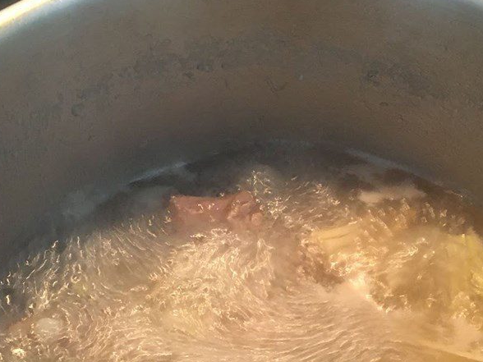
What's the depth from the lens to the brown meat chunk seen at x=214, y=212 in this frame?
It's roughly 430 mm from the lens.
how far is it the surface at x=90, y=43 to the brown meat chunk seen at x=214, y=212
Estimated: 79 mm.
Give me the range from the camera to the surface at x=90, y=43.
It's roughly 404 mm from the lens.
